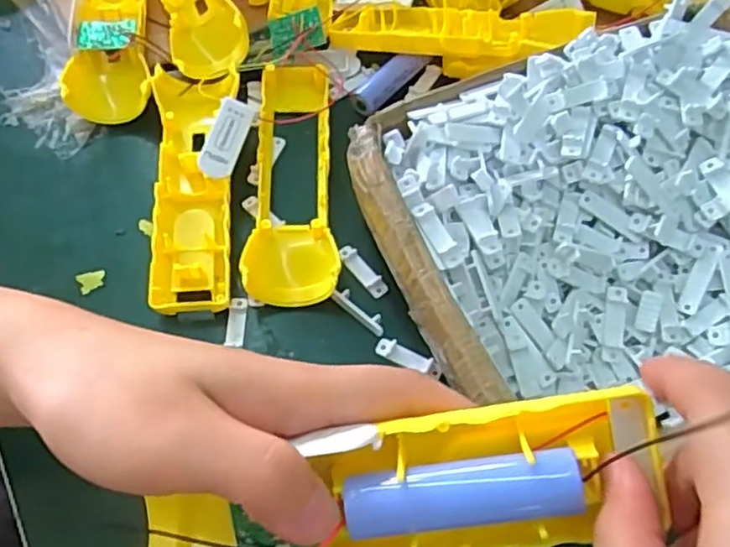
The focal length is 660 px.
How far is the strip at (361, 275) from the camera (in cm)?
37.8
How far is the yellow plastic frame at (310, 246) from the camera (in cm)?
39.8
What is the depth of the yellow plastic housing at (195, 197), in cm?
38.6
